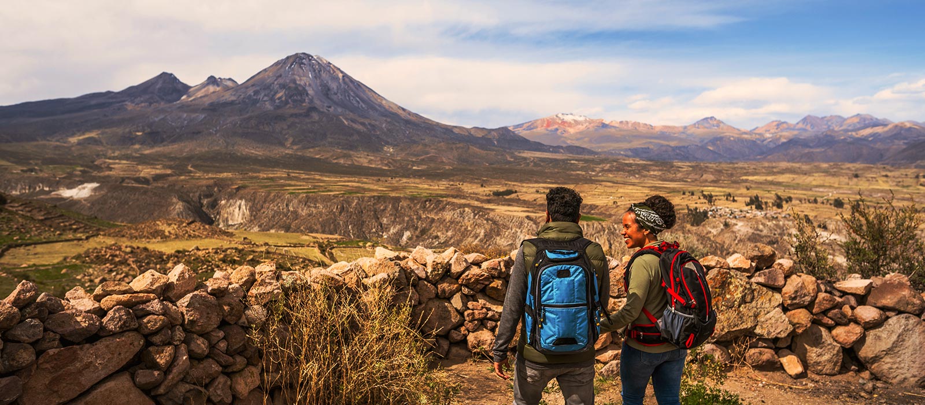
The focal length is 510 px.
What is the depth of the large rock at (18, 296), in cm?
373.2
